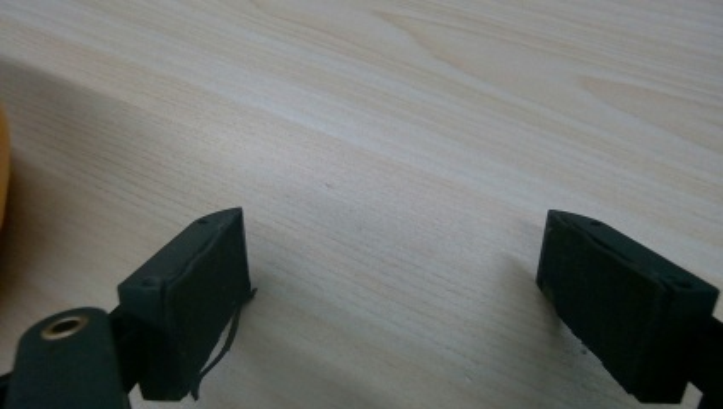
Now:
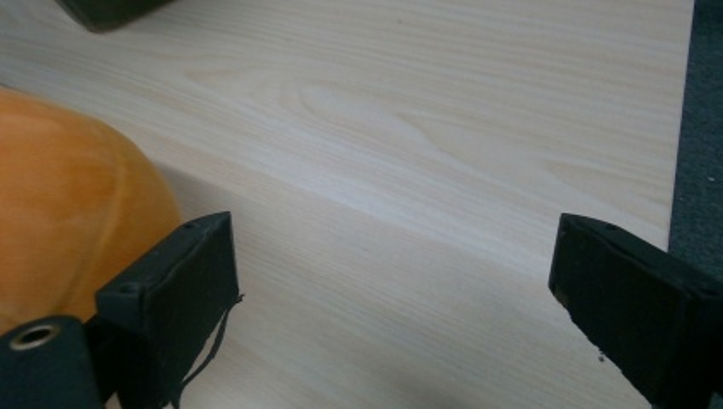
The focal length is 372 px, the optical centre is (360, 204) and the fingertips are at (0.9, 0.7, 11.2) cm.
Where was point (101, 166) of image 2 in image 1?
out of view
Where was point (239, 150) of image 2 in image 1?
[149, 50]
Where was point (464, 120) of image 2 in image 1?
[468, 23]
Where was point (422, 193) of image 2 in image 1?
[411, 110]
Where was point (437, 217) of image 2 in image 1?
[433, 142]
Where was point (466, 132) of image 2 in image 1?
[470, 37]
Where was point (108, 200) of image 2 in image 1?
out of view
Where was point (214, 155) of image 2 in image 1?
[106, 55]
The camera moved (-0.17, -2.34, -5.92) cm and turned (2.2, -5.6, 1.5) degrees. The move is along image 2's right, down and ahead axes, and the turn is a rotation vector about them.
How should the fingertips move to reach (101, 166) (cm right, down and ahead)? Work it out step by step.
Same point in image 1: out of view, so can't triangulate
Depth by eye ≈ 12.4 cm
Right of the camera = (x - centre x) × depth / focal length = (101 - 360) × 12.4 / 372 = -8.6 cm
Down from the camera = (y - centre y) × depth / focal length = (166 - 204) × 12.4 / 372 = -1.3 cm
From the fingertips = (right, down, depth) - fingertips = (-8.6, -1.3, 12.4) - (0.9, 0.7, 11.2) = (-9.5, -2.0, 1.2) cm
If I closed now, would that point be between the fingertips? no
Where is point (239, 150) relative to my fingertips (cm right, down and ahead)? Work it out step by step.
Same point in image 1: (149, 50)
Lens distortion: small
Without the rotation = (149, 50) rotated by (-2.2, 5.6, -1.5) degrees = (194, 78)
Disparity in y = 78 - 150 = -72 px
Pixels from centre = 78 - 204 = -126 px
Depth = (focal length × move down - pixels from centre × move ahead) / disparity = (372 × (-2.34) - (-126) × (-5.92)) / (-72) = (-870.48 - 745.92) / (-72) = -1616.4 / (-72) = 22.5 cm
Right of the camera = (x - centre x) × depth / focal length = (239 - 360) × 22.5 / 372 = -7.3 cm
Down from the camera = (y - centre y) × depth / focal length = (150 - 204) × 22.5 / 372 = -3.3 cm
From the fingertips = (right, down, depth) - fingertips = (-7.3, -3.3, 22.5) - (0.9, 0.7, 11.2) = (-8.2, -4.0, 11.3) cm
If I closed now, would that point be between the fingertips? no
